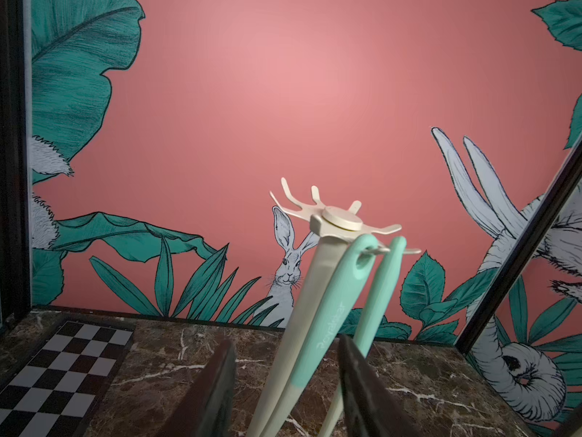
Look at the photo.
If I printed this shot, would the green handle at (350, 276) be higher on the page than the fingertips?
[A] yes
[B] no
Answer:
A
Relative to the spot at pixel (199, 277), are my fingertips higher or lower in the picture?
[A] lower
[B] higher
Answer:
A
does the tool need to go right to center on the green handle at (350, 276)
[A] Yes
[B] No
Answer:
A
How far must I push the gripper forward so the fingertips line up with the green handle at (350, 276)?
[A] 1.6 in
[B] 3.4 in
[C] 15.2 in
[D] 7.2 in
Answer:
A
